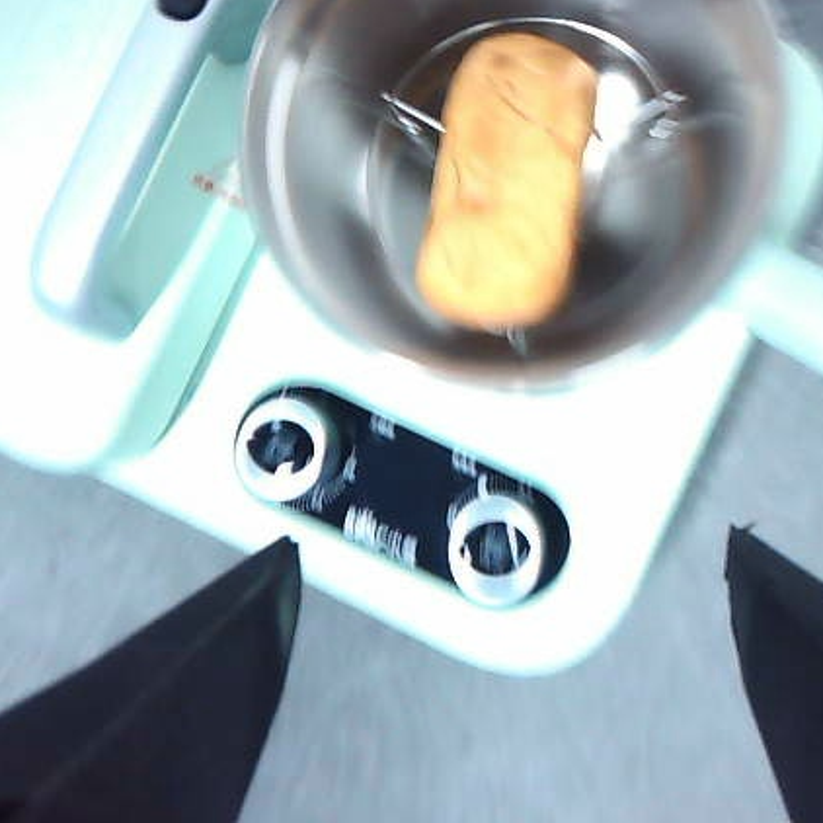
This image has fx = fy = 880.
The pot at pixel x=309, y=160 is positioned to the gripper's left.
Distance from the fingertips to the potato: 149mm.
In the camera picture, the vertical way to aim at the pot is up.
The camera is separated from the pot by 265mm.
